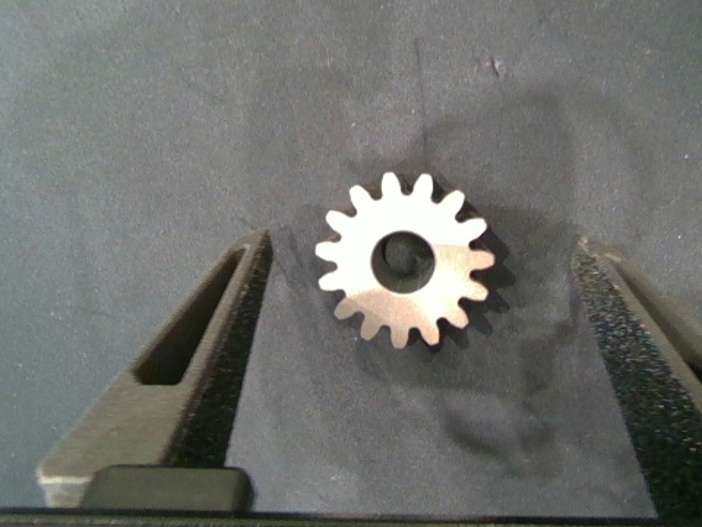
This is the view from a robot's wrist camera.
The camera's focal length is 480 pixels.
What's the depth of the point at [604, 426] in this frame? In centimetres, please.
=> 13.5 centimetres.
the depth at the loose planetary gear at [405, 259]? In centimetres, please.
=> 13.2 centimetres.
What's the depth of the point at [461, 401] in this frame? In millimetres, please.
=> 141 millimetres.
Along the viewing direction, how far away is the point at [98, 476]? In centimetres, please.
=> 6.3 centimetres.
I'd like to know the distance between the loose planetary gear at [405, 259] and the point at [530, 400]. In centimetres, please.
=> 5.7 centimetres.
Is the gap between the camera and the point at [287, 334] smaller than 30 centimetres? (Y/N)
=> Y.
